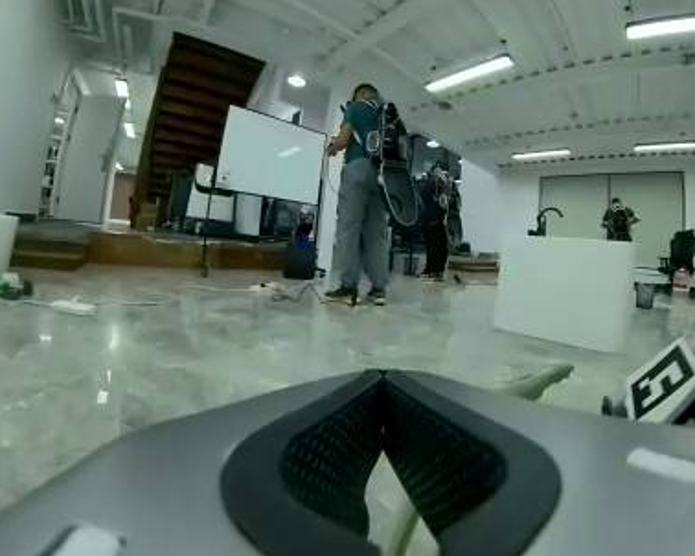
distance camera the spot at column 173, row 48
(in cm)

Depth: 250cm.

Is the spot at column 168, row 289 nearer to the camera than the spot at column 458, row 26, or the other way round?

I'd say the spot at column 168, row 289.

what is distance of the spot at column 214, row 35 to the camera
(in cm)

The camera is 232cm from the spot at column 214, row 35.

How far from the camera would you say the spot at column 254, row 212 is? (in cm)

Maybe 333cm.

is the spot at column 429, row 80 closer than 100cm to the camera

nope

